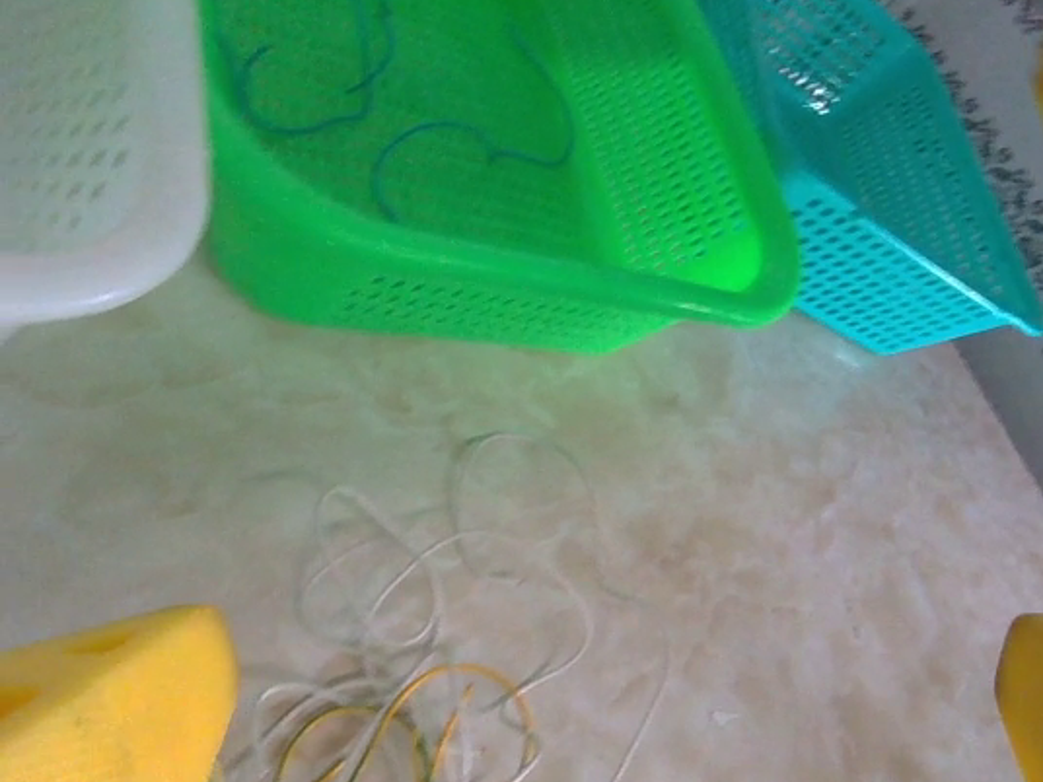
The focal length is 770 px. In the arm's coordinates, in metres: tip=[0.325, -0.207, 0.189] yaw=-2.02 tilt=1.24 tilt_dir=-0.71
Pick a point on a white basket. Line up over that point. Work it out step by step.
White basket: pixel (102, 63)
Spot straight below the gripper: below the image
Error right in the image ≈ -0.103 m
Error up in the image ≈ 0.152 m
Image right, in the arm's axes = (cos(yaw), sin(yaw)) = (cos(-2.02), sin(-2.02)) = (-0.434, -0.901)
Image up, in the arm's axes = (-sin(yaw), cos(yaw)) = (0.901, -0.434)
Move = error right * image right + error up * image up = -0.103 * (-0.434, -0.901) + 0.152 * (0.901, -0.434) = (0.182, 0.027) m
New position = tip + move = (0.325, -0.207) + (0.182, 0.027) = (0.507, -0.180) m
Distance to move = sqrt(0.182^2 + 0.027^2) = 0.184 m
Already lined up (within 0.02 m)? 0.184 >= 0.02, so no
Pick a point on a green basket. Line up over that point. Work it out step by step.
Green basket: pixel (487, 139)
Spot straight below the gripper: below the image
Error right in the image ≈ 0.029 m
Error up in the image ≈ 0.319 m
Image right, in the arm's axes = (cos(yaw), sin(yaw)) = (cos(-2.02), sin(-2.02)) = (-0.434, -0.901)
Image up, in the arm's axes = (-sin(yaw), cos(yaw)) = (0.901, -0.434)
Move = error right * image right + error up * image up = 0.029 * (-0.434, -0.901) + 0.319 * (0.901, -0.434) = (0.275, -0.165) m
New position = tip + move = (0.325, -0.207) + (0.275, -0.165) = (0.600, -0.372) m
Distance to move = sqrt(0.275^2 + (-0.165)^2) = 0.321 m
Already lined up (within 0.02 m)? 0.321 >= 0.02, so no
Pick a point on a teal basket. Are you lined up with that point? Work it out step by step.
Teal basket: pixel (909, 257)
Spot straight below the gripper: below the image
Error right in the image ≈ 0.258 m
Error up in the image ≈ 0.300 m
Image right, in the arm's axes = (cos(yaw), sin(yaw)) = (cos(-2.02), sin(-2.02)) = (-0.434, -0.901)
Image up, in the arm's axes = (-sin(yaw), cos(yaw)) = (0.901, -0.434)
Move = error right * image right + error up * image up = 0.258 * (-0.434, -0.901) + 0.300 * (0.901, -0.434) = (0.158, -0.363) m
New position = tip + move = (0.325, -0.207) + (0.158, -0.363) = (0.483, -0.570) m
Distance to move = sqrt(0.158^2 + (-0.363)^2) = 0.396 m
Lined up (within 0.02 m)? 0.396 >= 0.02, so no
